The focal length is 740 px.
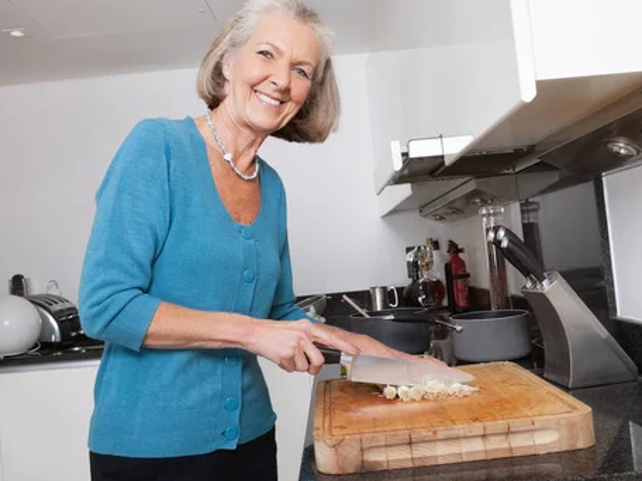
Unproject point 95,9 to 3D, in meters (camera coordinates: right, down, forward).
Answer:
(-0.76, -0.78, 2.50)

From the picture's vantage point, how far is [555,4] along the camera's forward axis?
2.71 feet

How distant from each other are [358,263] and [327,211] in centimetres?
27

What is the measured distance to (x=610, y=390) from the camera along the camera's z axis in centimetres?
129

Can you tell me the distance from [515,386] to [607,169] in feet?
1.62

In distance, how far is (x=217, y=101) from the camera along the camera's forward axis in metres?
1.40

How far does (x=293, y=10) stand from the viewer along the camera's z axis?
130cm

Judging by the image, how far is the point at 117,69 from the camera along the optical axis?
3.25 m

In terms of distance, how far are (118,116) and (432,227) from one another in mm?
1489

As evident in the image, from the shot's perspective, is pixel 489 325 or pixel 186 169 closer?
pixel 186 169

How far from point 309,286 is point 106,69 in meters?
1.29

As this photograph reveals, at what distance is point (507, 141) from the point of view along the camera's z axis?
4.13ft

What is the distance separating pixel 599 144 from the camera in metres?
1.22

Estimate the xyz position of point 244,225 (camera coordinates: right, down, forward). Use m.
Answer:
(-0.13, -0.03, 1.26)

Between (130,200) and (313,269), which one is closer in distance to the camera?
(130,200)

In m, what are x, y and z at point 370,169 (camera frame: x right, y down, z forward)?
(0.22, -0.32, 3.31)

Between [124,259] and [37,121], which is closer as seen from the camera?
[124,259]

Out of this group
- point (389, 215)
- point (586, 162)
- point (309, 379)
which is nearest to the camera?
point (586, 162)

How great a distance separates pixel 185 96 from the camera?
3.32m

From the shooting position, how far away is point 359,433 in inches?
37.8

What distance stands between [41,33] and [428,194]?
1540 millimetres

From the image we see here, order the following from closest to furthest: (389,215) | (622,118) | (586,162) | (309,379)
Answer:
1. (622,118)
2. (586,162)
3. (309,379)
4. (389,215)

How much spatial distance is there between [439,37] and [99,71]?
2.33 m
